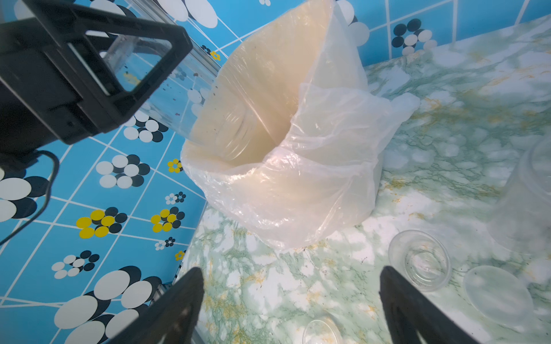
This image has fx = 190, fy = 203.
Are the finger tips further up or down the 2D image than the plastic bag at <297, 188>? down
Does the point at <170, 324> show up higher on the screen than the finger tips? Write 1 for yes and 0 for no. 0
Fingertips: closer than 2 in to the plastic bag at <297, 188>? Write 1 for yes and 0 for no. 0
